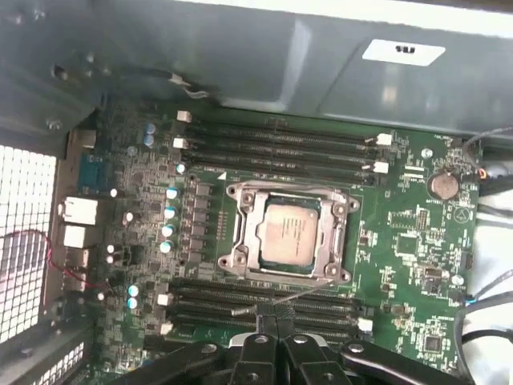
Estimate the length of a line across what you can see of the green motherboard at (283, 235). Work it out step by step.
True size ~ 29.3 cm
Edge pixels: (104, 242), (474, 229)
Size in the image = sqrt((474 - 104)**2 + (242 - 229)**2) = 370 px
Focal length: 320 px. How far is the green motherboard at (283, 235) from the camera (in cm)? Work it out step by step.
Depth = focal length * true size / size in the image = 320 * 29.3 / 370 = 25.3 cm
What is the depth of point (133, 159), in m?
0.251
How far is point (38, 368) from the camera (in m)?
0.189
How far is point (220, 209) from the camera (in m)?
0.250
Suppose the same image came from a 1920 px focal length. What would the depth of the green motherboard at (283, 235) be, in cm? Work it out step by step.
Depth = focal length * true size / size in the image = 1920 * 29.3 / 370 = 152.0 cm
